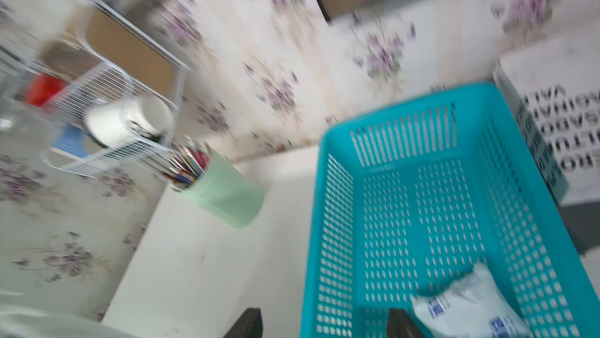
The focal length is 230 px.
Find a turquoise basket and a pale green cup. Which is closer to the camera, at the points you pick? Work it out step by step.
Turquoise basket: pixel (434, 199), depth ~ 37.8 cm
Pale green cup: pixel (221, 191), depth ~ 46.0 cm
Depths: 37.8 < 46.0
Closer to the camera: turquoise basket
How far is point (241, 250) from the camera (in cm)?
50.5
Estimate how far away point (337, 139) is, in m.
0.41
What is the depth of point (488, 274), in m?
0.28
